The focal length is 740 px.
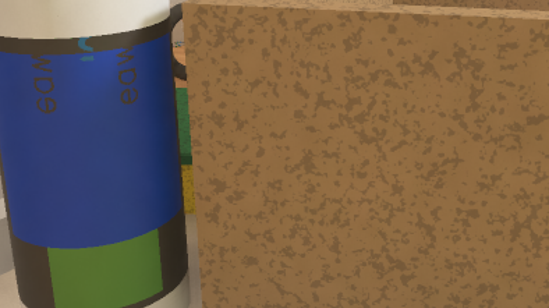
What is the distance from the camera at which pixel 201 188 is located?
0.258m

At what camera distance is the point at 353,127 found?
233 millimetres

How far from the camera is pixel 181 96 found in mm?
429

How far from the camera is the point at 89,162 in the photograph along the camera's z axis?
0.792ft

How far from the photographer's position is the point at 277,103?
237 mm

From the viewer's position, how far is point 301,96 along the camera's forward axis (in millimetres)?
234
